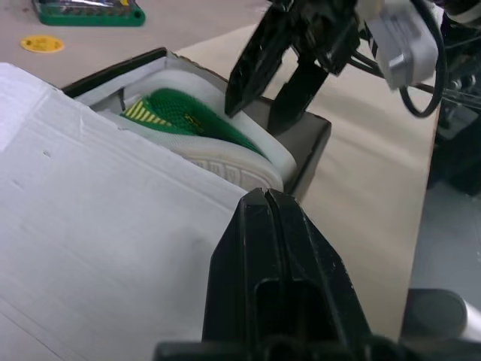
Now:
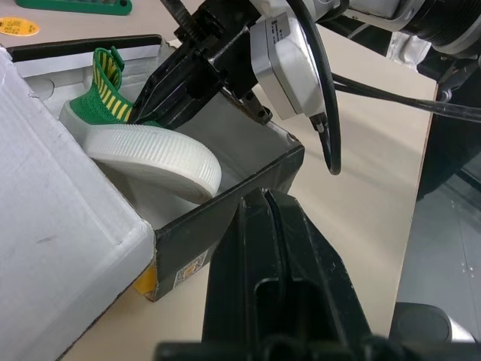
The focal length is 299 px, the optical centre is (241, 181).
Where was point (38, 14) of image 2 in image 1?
[61, 31]
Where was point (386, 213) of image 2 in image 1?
[397, 203]
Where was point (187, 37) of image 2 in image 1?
moved
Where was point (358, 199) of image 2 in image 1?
[371, 191]
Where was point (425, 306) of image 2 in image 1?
[438, 291]
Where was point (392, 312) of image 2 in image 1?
[406, 294]
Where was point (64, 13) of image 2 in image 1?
[84, 28]
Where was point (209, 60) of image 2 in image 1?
moved
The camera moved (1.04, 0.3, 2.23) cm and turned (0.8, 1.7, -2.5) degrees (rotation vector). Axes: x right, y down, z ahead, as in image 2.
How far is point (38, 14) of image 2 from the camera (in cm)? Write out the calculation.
Match in image 1: (61, 31)
Lens distortion: small
Without the rotation = (61, 31) rotated by (-0.8, -1.7, 2.5) degrees = (57, 26)
Disparity in x = 57 - 38 = 19 px
Pixels from centre = 57 - 241 = -184 px
Depth = (focal length · move right - pixels from centre · move ahead) / disparity = (299 · 1.04 - (-184) · 2.23) / 19 = (310.96 - (-410.32)) / 19 = 721.28 / 19 = 38.0 cm
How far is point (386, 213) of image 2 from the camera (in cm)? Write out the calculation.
Match in image 1: (397, 203)
Lens distortion: small
Without the rotation = (397, 203) rotated by (-0.8, -1.7, 2.5) degrees = (385, 213)
Disparity in x = 385 - 386 = -1 px, too small to triangulate
Depth ≈ 29.2 cm
